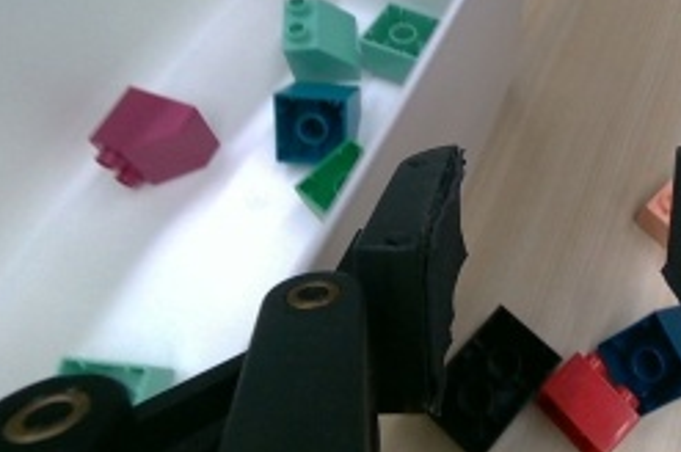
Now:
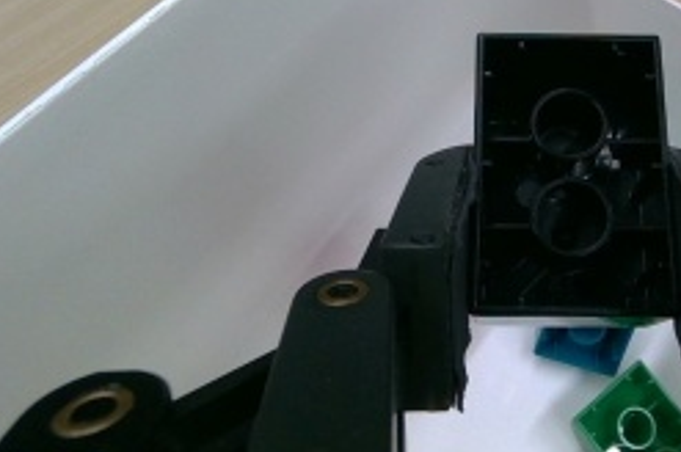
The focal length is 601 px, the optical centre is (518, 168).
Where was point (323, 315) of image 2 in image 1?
on the gripper
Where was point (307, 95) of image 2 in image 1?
out of view
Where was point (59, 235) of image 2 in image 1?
out of view
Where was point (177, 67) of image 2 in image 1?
out of view
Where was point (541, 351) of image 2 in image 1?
[282, 159]
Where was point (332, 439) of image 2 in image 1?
on the gripper
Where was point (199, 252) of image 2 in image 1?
out of view
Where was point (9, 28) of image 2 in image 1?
out of view
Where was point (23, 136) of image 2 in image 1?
out of view
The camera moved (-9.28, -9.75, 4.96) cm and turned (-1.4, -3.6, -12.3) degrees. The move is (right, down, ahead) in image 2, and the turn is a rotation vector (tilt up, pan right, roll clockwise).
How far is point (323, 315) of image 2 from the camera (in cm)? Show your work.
Same point in image 1: it moves with the camera, so can't triangulate
Estimated depth ≈ 6.3 cm
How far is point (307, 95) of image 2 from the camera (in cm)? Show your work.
Same point in image 1: out of view, so can't triangulate
Estimated depth ≈ 16.7 cm
